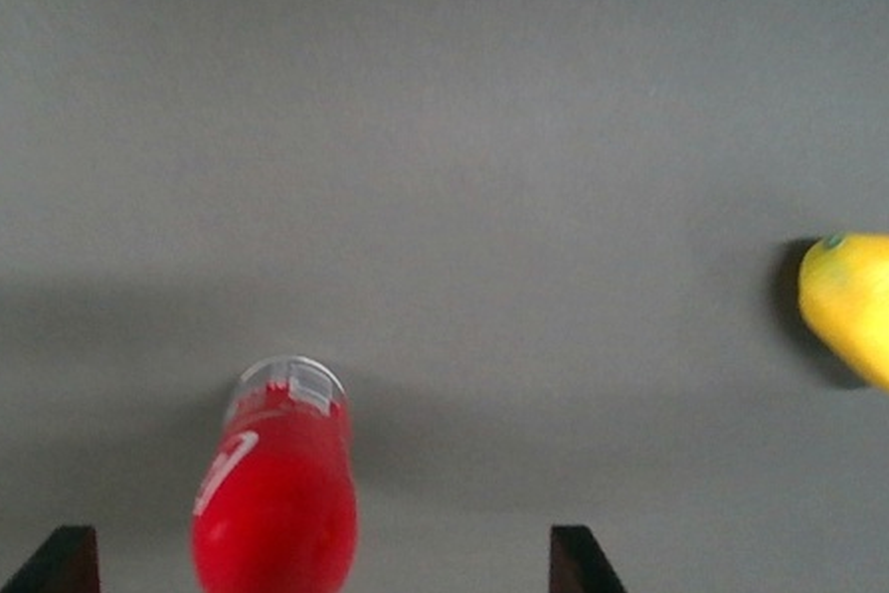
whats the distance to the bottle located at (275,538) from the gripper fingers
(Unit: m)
0.047 meters
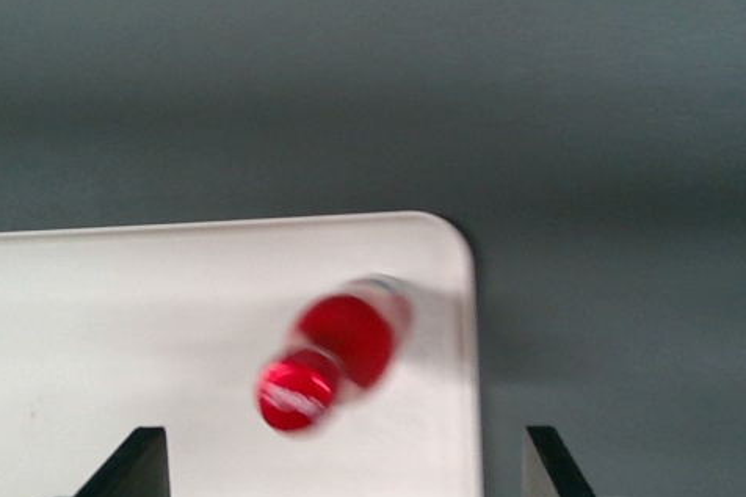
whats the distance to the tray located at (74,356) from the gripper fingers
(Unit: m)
0.327 meters
